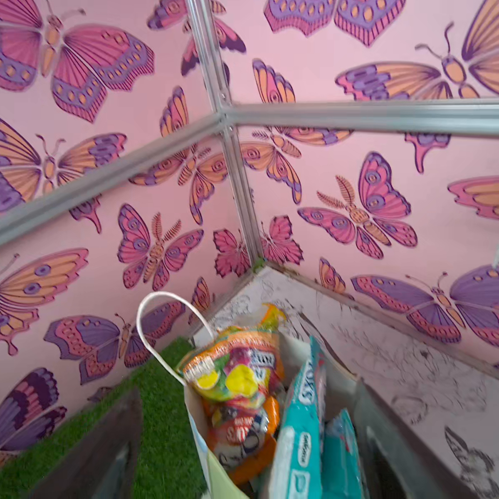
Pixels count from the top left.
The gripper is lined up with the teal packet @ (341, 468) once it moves 81 millimeters to the right and 175 millimeters down.
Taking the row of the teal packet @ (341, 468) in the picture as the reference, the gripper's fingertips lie above it.
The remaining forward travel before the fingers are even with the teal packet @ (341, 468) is 67 millimeters.
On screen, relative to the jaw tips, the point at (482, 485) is lower.
